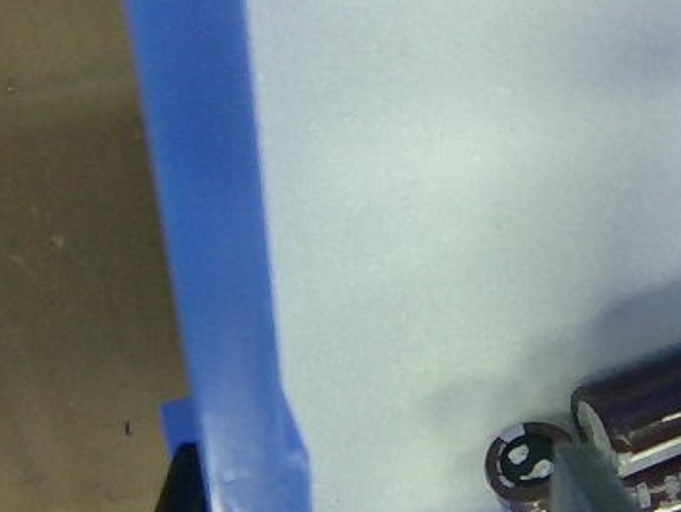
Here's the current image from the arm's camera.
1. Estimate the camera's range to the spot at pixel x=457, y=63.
Approx. 25.4 cm
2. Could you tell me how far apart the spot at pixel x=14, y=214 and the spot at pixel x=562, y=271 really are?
Approx. 18.2 cm
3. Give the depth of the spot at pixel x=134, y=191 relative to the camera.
Approx. 26.2 cm
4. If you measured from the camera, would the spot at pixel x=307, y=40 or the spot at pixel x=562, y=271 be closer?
The spot at pixel x=307, y=40
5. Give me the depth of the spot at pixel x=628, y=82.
Approx. 27.3 cm
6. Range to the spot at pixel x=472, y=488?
Approx. 35.4 cm
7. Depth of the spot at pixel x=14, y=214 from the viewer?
Approx. 25.8 cm
